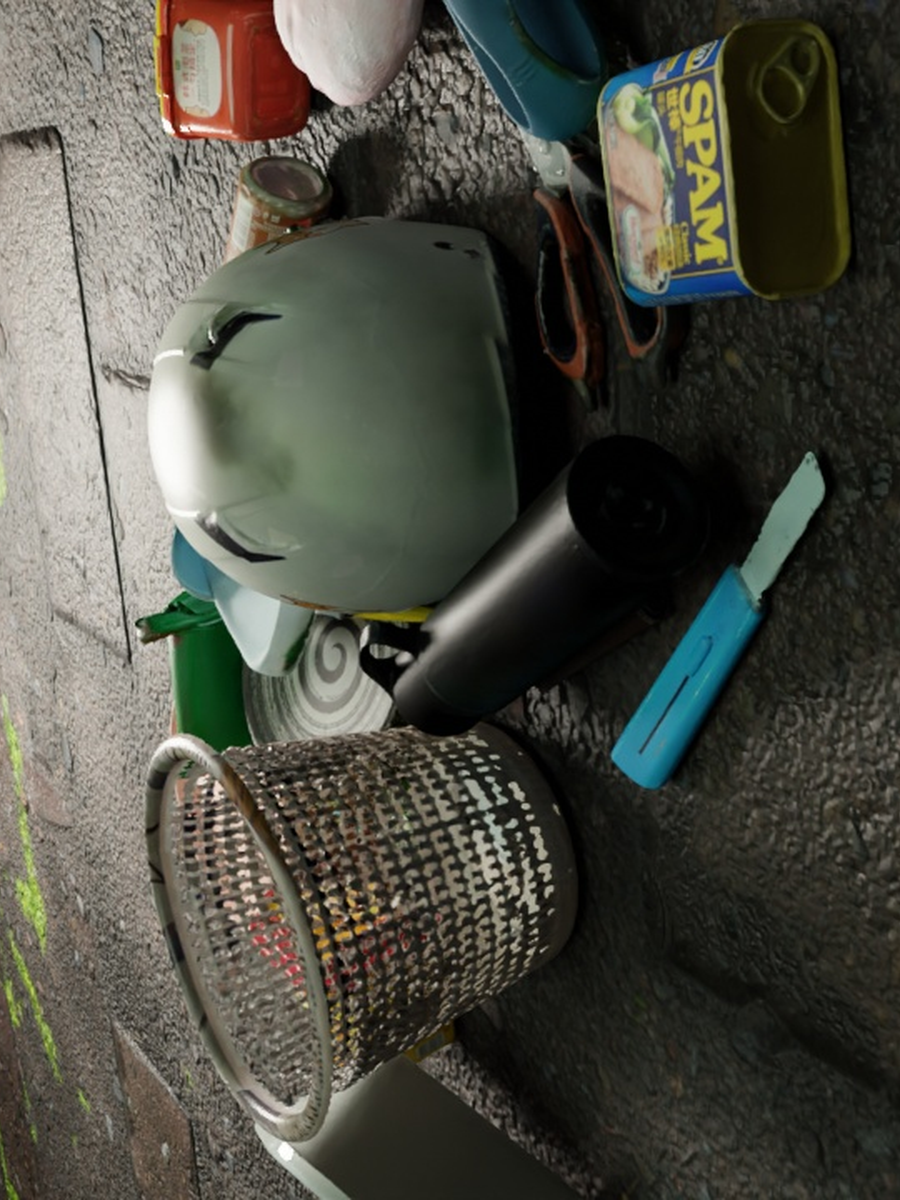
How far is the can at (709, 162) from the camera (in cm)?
60.7
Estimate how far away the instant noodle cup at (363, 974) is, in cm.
102.2
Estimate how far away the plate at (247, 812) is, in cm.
125.3
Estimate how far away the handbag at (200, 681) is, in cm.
110.6
